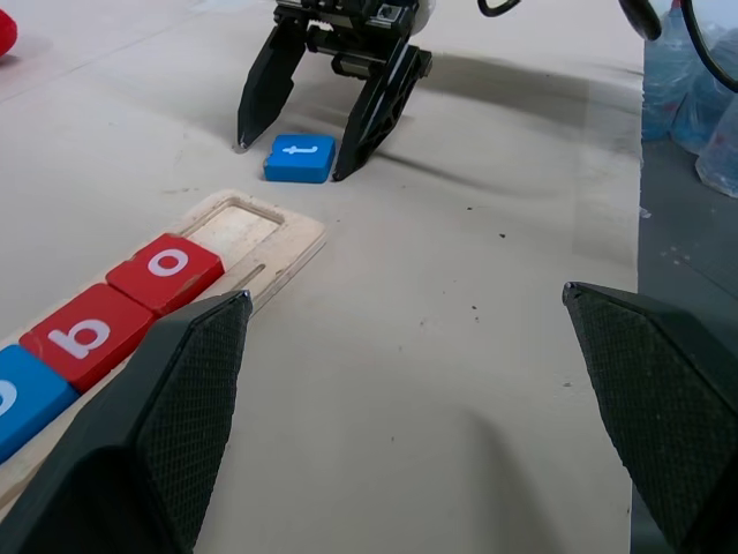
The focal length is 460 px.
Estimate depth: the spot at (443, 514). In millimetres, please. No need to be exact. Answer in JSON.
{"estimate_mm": 114}
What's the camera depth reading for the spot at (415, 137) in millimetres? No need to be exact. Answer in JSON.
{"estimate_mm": 250}
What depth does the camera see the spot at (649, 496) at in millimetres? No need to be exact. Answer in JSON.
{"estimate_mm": 73}
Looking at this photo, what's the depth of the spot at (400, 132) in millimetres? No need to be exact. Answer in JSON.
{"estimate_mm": 254}
